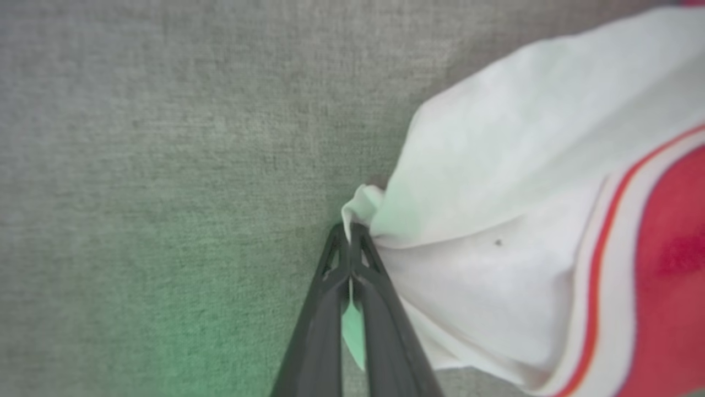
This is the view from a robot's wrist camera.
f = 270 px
The distance separating the surface at (236, 104) and the surface at (231, 328) is roughly 2.7 inches.
The surface at (249, 327) and the surface at (386, 64) sit about 3.5 inches from each other.
The surface at (204, 324) lies at a distance from the surface at (181, 270) of about 0.7 inches.
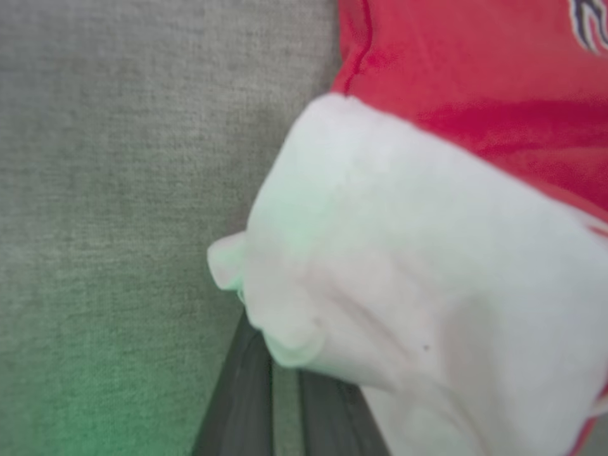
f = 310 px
The distance separating the surface at (80, 158) and the surface at (53, 139) is roughly 0.3 inches.
The surface at (42, 108) and the surface at (140, 105) sit about 0.9 inches from each other.
The surface at (110, 336) lies at a distance from the surface at (177, 321) of about 0.7 inches.
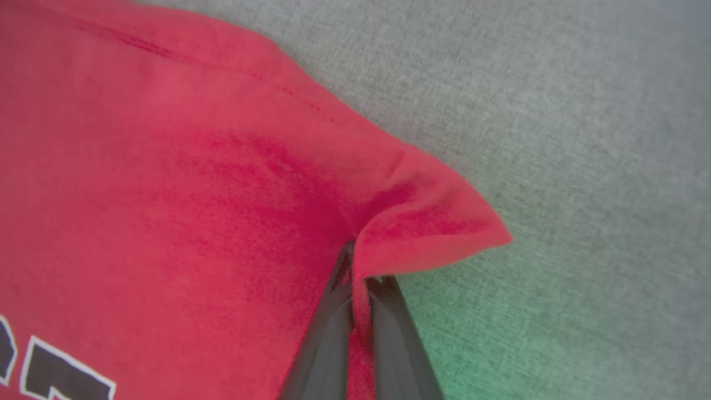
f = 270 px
The distance separating the surface at (166, 265) and the surface at (531, 276) is roughly 5.2 inches.
The surface at (516, 39) and the surface at (500, 143) sit about 1.6 inches from each other.
The surface at (234, 102) lies at a distance from the surface at (442, 58) of about 3.1 inches.
